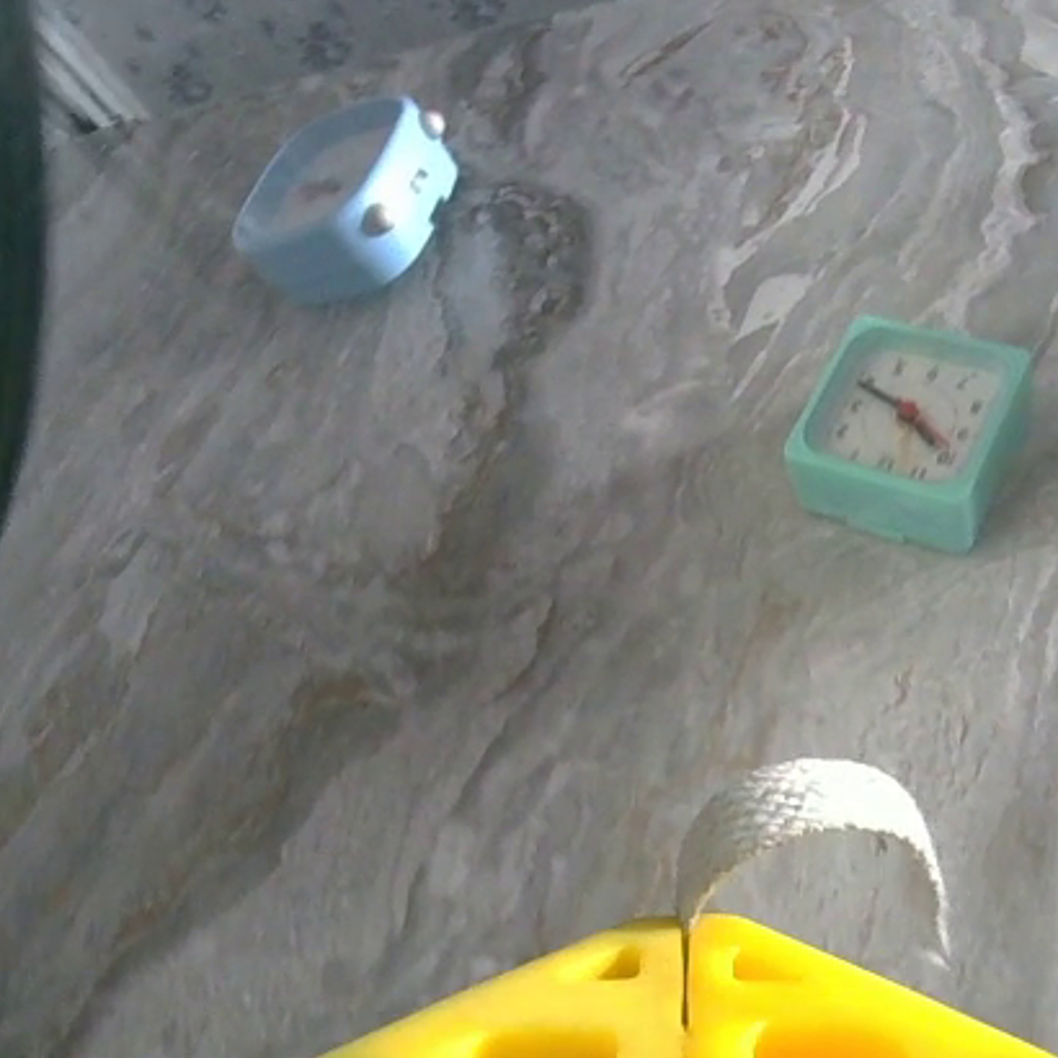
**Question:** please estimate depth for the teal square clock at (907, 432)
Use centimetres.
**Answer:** about 30.4 cm

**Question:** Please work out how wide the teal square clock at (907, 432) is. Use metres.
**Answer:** about 0.062 m

